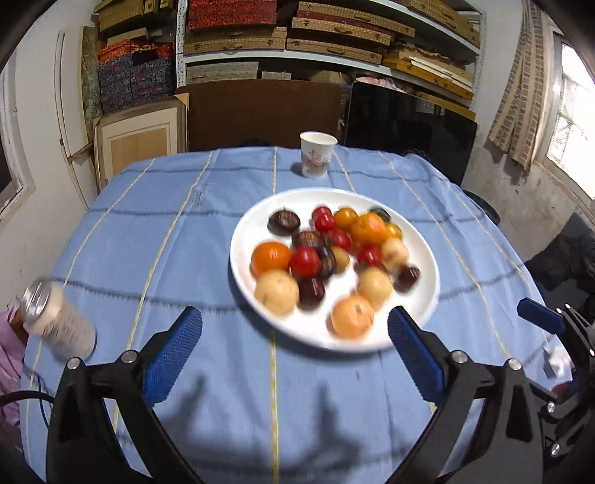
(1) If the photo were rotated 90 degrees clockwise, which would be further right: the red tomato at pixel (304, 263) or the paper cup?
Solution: The paper cup
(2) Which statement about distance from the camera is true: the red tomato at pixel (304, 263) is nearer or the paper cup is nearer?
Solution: The red tomato is nearer
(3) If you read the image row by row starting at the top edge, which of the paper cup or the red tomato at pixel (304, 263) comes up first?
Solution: The paper cup
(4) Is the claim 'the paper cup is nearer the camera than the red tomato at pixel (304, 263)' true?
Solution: No
